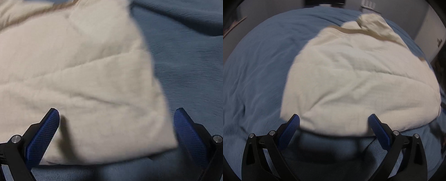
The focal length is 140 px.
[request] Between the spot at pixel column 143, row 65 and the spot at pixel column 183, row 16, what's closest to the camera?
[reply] the spot at pixel column 143, row 65
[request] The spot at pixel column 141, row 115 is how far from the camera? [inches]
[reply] roughly 4.8 inches
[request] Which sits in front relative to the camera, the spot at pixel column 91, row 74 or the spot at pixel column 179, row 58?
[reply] the spot at pixel column 91, row 74
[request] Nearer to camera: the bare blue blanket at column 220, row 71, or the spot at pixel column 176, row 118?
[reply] the spot at pixel column 176, row 118
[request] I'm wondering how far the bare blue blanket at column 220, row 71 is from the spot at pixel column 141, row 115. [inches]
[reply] roughly 5.4 inches
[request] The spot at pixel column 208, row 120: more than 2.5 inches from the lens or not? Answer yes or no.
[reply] yes
